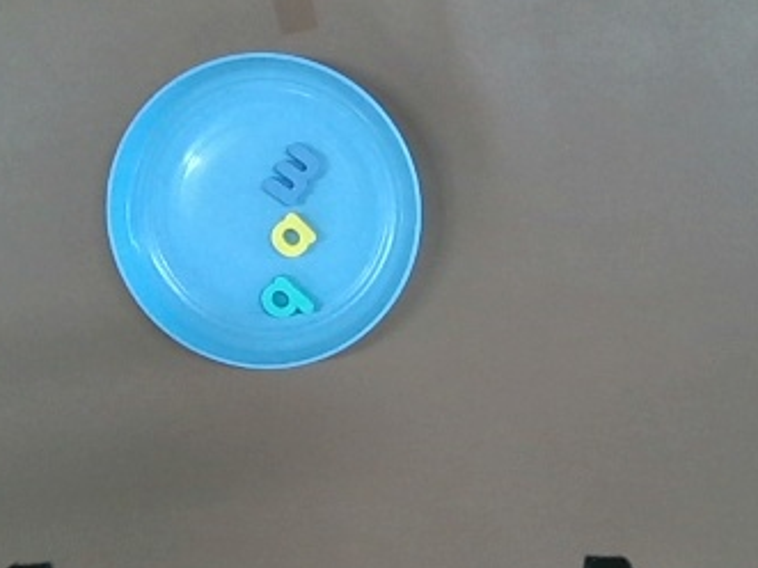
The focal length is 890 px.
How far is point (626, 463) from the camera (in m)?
0.59
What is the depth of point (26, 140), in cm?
58.2
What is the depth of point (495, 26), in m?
0.56
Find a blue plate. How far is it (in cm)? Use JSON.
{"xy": [207, 184], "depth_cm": 57.5}
